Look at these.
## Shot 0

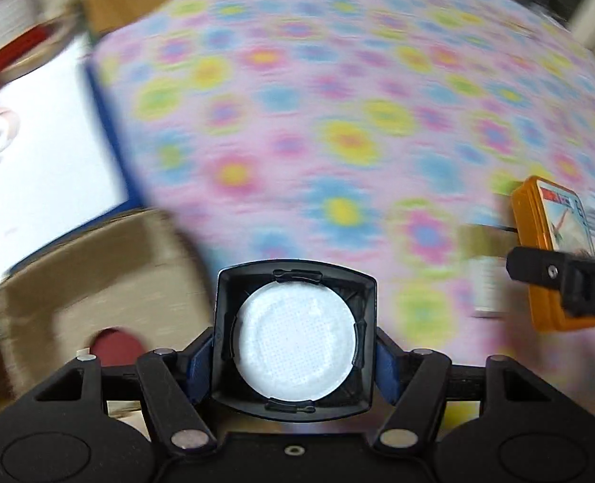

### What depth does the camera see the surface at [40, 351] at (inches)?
approx. 12.6 inches

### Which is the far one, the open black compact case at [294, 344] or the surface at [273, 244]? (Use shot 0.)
the surface at [273, 244]

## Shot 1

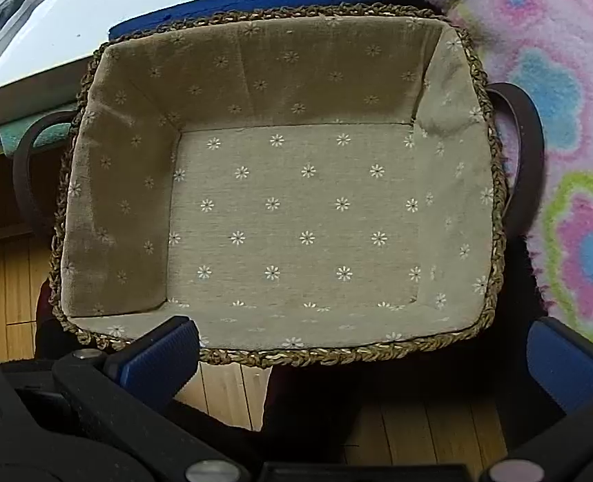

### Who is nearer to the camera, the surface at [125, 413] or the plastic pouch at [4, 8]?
the surface at [125, 413]

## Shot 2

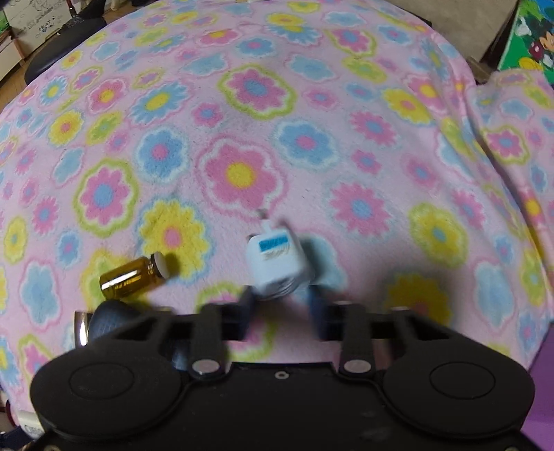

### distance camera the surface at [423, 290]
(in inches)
approx. 6.5 inches

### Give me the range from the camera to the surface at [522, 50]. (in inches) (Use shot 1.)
approx. 9.0 inches

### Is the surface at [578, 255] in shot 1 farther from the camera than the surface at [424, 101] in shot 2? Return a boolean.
false

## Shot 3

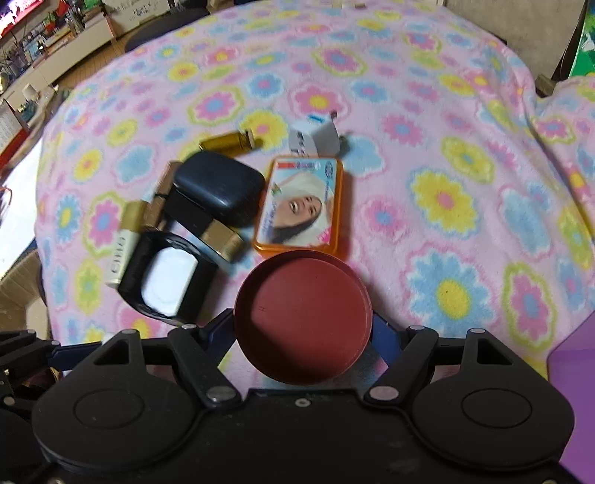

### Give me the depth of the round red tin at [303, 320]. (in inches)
approx. 5.2 inches

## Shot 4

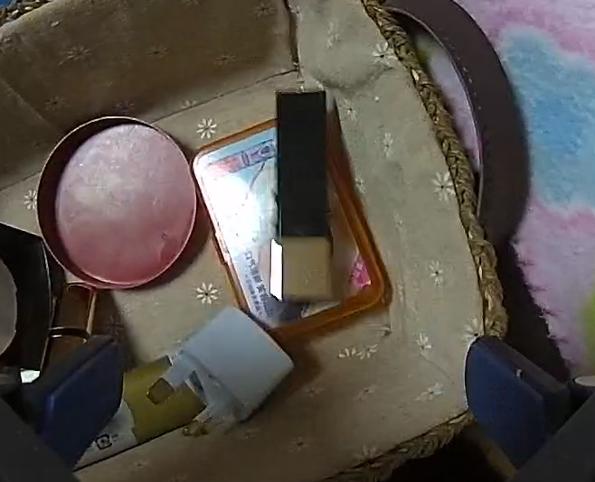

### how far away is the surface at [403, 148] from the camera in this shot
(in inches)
approx. 8.2 inches

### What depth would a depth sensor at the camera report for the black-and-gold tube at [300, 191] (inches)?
approx. 10.0 inches

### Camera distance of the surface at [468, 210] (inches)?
approx. 7.8 inches

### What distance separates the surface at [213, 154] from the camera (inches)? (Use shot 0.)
approx. 12.8 inches

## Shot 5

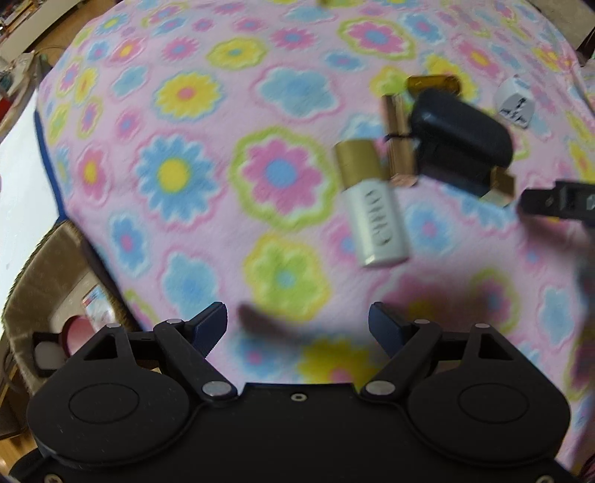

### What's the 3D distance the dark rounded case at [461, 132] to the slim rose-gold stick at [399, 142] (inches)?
approx. 1.9 inches

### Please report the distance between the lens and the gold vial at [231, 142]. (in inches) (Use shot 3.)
approx. 9.5 inches

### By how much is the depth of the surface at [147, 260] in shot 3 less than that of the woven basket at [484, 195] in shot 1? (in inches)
1.7 inches

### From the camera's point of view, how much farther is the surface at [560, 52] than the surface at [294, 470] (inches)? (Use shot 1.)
approx. 5.9 inches

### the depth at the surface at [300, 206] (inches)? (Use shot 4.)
approx. 10.0 inches

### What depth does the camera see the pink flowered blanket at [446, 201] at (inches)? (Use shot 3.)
approx. 8.2 inches

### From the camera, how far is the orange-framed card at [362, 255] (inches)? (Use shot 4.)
approx. 10.5 inches

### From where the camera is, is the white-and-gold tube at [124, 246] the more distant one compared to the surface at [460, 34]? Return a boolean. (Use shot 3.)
false

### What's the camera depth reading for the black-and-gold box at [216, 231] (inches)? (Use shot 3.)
approx. 7.7 inches

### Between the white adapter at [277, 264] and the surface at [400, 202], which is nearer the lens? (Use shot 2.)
the white adapter at [277, 264]

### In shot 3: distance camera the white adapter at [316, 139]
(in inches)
approx. 8.3 inches

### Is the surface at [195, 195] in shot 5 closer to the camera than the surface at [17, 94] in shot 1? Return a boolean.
true

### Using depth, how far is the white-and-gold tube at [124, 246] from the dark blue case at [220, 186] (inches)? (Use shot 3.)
approx. 3.9 inches

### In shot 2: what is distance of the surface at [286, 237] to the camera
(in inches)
approx. 5.7 inches

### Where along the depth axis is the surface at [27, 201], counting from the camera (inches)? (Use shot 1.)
approx. 10.2 inches

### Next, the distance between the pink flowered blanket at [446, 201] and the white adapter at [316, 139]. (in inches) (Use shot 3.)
approx. 4.7 inches

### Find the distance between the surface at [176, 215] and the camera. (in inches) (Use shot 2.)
approx. 7.1 inches

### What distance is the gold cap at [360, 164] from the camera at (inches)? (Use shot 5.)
approx. 6.6 inches

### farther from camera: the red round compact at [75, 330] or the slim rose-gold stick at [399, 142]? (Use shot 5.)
the red round compact

